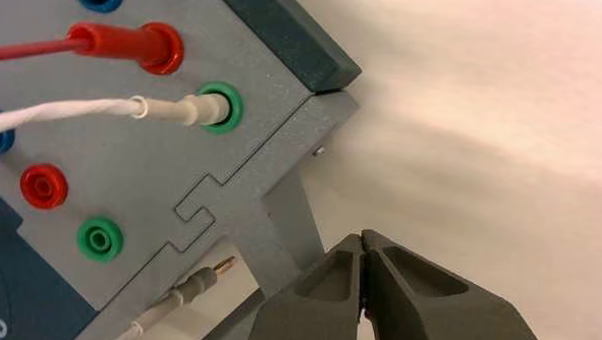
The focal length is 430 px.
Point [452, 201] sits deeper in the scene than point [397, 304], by 104mm.
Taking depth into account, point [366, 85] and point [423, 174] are 49mm apart.
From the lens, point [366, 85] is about 196mm away.
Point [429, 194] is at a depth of 200mm.
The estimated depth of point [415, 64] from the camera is 190mm.
